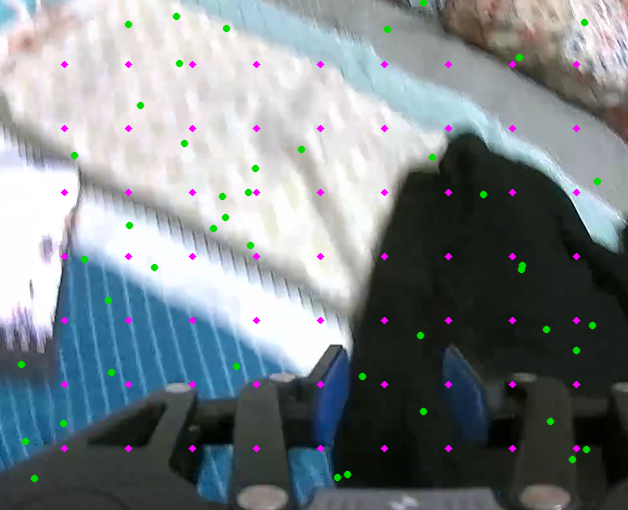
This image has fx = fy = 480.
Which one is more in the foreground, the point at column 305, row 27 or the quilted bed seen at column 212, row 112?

quilted bed seen at column 212, row 112

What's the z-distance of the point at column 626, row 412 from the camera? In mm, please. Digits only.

72

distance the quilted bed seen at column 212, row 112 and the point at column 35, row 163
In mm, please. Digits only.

157

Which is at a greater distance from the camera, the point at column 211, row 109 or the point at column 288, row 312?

point at column 211, row 109

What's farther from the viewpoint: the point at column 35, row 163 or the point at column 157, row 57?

point at column 157, row 57

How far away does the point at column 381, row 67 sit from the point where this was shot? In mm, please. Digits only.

533

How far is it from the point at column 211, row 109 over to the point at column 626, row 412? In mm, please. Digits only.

386

